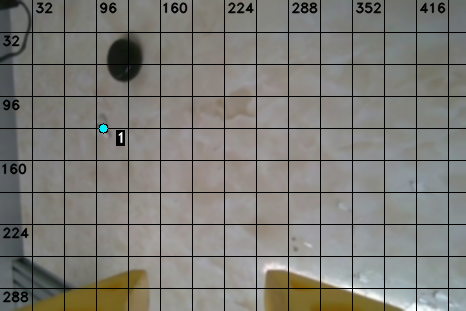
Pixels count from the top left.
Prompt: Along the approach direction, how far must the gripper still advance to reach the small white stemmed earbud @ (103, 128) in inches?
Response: 13.1 inches

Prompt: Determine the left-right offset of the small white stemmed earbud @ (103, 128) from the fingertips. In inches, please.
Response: Left by 5.3 inches

